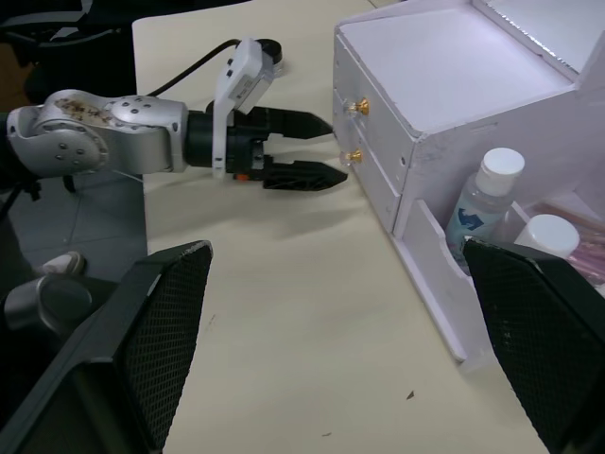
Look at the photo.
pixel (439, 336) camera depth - 26.9 centimeters
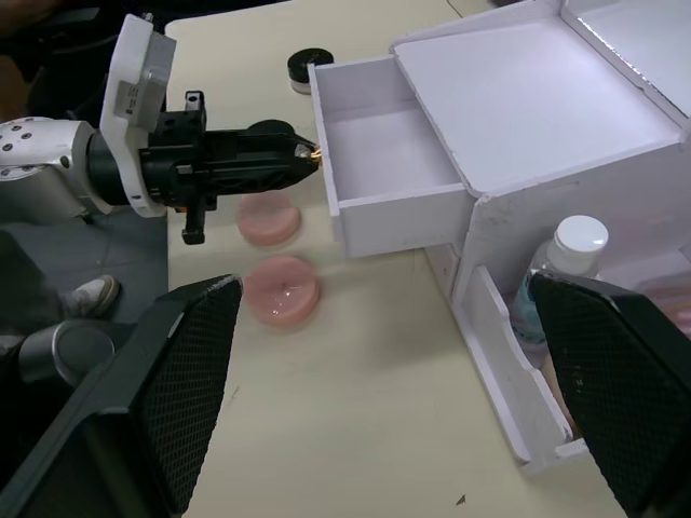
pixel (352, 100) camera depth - 30.7 centimeters
